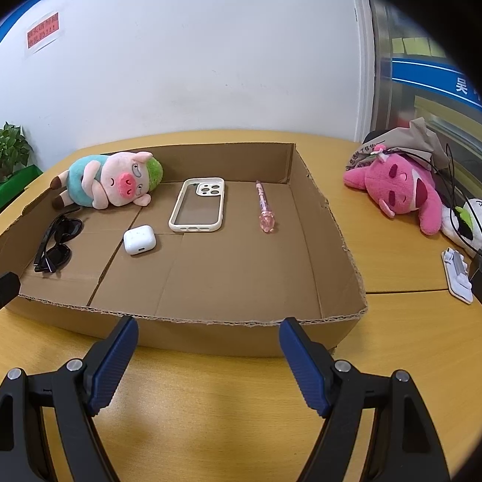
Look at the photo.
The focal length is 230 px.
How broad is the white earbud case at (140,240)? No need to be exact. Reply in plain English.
Roughly 4 centimeters.

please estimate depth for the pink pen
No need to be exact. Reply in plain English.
About 33 centimeters from the camera.

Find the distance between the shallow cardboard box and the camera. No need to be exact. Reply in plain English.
Roughly 14 centimeters from the viewpoint.

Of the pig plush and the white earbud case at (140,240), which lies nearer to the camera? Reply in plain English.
Pretty sure it's the white earbud case.

